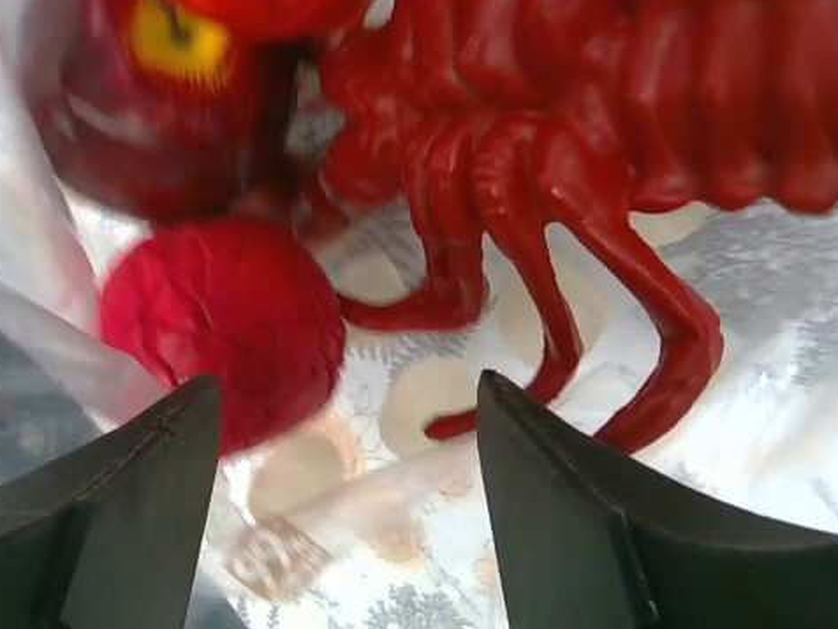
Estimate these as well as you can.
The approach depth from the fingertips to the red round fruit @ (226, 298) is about 3.1 cm.
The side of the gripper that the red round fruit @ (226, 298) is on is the left.
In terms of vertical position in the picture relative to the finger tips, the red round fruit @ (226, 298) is further up.
